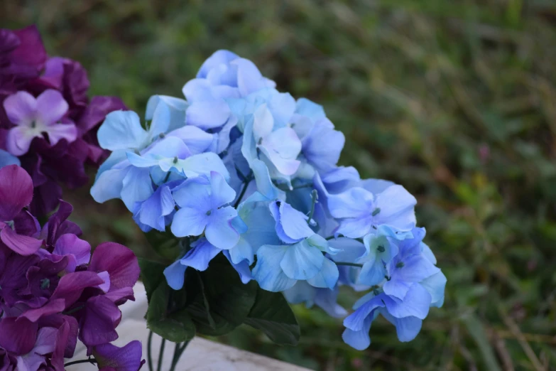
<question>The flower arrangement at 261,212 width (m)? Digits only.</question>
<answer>0.180</answer>
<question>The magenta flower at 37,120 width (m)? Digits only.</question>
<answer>0.033</answer>
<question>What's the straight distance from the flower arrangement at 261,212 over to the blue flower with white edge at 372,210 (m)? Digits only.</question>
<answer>0.054</answer>
